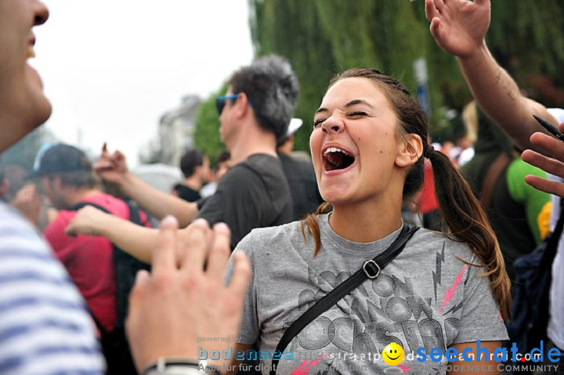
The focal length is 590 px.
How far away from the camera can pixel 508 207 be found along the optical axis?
144 inches

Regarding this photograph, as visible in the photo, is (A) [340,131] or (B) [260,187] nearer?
(A) [340,131]

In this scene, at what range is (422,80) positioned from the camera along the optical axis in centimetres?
699

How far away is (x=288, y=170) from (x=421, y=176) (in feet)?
4.12

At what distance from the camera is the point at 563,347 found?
2.41 meters

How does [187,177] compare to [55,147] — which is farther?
[187,177]

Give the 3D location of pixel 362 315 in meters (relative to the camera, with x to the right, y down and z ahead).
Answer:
(0.25, 0.40, 1.84)

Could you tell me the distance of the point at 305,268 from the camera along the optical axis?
1929mm

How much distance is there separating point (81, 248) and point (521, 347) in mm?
2178

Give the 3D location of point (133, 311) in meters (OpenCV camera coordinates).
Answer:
(-0.25, 0.21, 0.99)

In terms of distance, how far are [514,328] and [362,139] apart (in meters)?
1.40

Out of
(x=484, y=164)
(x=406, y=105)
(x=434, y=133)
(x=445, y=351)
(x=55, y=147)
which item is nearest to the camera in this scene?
(x=445, y=351)

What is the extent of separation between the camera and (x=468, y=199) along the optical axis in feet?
7.38

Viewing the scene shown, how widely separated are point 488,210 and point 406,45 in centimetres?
950

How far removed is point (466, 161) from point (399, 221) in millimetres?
2413

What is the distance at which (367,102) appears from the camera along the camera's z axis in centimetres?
211

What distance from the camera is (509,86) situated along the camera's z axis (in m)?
2.39

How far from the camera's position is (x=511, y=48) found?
13.1 meters

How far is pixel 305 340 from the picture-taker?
179cm

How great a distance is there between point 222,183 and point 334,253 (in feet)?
3.05

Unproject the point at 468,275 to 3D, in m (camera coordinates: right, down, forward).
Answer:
(0.63, 0.30, 1.99)

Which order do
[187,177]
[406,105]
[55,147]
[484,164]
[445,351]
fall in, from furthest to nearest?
[187,177]
[484,164]
[55,147]
[406,105]
[445,351]

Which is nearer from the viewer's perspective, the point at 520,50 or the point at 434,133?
the point at 434,133
